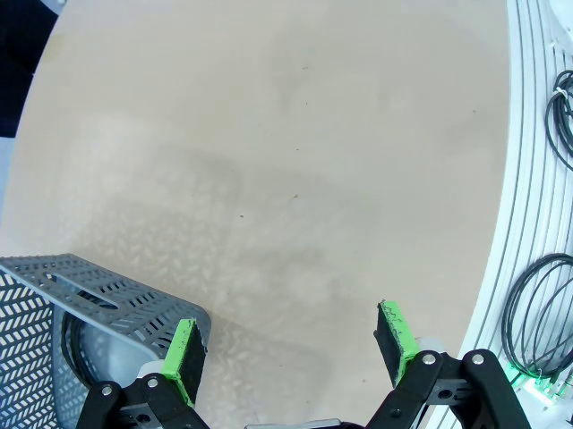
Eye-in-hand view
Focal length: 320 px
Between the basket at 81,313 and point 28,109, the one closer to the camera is the basket at 81,313.
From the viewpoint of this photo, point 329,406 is 30.0 cm away.
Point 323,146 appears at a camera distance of 29.5 cm.
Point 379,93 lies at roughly 29.0 cm from the camera.
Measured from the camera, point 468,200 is 28.7 cm away.
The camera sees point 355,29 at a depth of 29.0 cm.
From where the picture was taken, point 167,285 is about 30.8 cm away.
